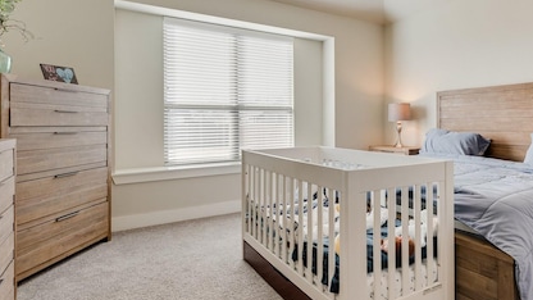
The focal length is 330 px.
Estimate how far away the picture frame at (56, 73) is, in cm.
265.4
